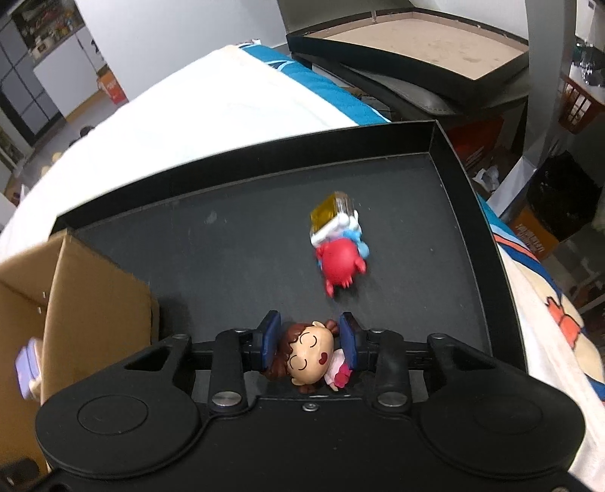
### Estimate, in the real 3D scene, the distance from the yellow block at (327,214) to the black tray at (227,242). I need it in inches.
3.2 inches

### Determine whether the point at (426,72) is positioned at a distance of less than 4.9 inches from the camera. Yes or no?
no

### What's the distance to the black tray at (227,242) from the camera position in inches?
8.2 inches

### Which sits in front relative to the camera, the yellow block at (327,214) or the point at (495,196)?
the yellow block at (327,214)

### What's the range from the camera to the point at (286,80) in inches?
12.0 inches

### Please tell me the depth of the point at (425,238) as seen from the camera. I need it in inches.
7.2 inches

